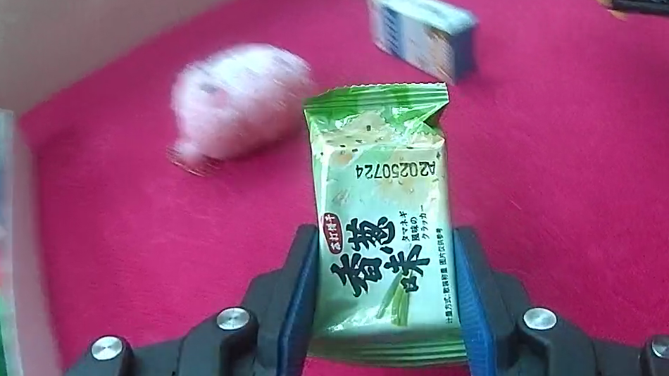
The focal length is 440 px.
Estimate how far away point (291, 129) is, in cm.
22.8
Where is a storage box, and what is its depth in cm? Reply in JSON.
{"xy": [420, 29], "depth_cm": 25.2}
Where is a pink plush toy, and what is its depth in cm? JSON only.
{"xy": [236, 100], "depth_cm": 19.9}
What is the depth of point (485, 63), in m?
0.27
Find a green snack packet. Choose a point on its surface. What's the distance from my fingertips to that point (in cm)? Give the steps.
Where the fingertips would meet: at (385, 238), depth ≈ 13.1 cm
Green snack packet: at (385, 284), depth ≈ 10.7 cm
Forward = object depth - fingertip depth = 10.7 - 13.1 = -2.4 cm
Right of the fingertips ≈ 0.0 cm
Down from the fingertips ≈ 0.6 cm
Straight-line distance = √(forward² + right² + down²) = √((-2.4)² + 0.0² + 0.6²) = 2.5 cm
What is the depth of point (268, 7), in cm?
36.6
